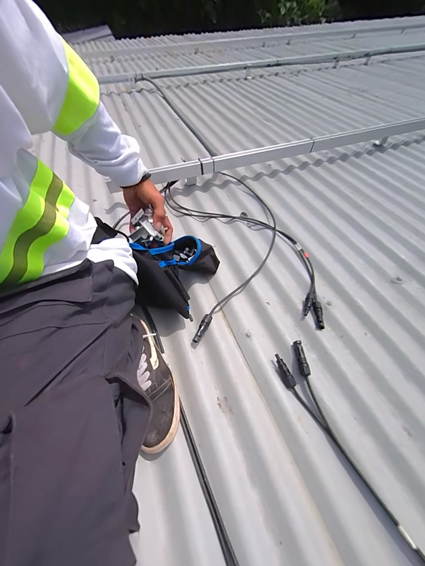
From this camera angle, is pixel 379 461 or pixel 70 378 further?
pixel 379 461

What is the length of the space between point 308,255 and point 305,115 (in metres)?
1.289

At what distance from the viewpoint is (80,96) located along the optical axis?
0.303 metres

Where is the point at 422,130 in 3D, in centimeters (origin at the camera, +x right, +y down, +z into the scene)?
(105.8, -76.6, 114.1)

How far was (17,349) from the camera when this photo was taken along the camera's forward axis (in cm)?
16.4

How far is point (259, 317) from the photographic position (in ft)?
1.848

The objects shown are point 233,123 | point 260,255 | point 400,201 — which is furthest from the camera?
point 233,123

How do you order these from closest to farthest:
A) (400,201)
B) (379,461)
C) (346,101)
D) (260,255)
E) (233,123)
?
(379,461)
(260,255)
(400,201)
(233,123)
(346,101)

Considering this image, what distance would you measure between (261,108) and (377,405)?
1.691 meters

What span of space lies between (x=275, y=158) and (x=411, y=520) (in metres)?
1.070

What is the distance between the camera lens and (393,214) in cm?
79.6

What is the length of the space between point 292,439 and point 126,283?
1.336 feet

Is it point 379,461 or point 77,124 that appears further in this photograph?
point 379,461

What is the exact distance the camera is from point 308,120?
1394mm

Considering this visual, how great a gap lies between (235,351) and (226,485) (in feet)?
0.754

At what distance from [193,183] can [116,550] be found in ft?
3.232

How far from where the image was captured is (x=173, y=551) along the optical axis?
0.338 m

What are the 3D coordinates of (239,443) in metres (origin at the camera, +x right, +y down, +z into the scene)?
(0.049, 0.293, 0.416)

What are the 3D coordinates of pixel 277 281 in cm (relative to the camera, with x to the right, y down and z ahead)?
(18.1, -0.4, 63.1)

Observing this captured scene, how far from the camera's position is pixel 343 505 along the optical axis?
1.181 ft

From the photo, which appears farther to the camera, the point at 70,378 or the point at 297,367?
the point at 297,367

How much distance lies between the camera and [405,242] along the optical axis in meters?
0.713

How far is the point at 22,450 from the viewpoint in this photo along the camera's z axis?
0.377ft
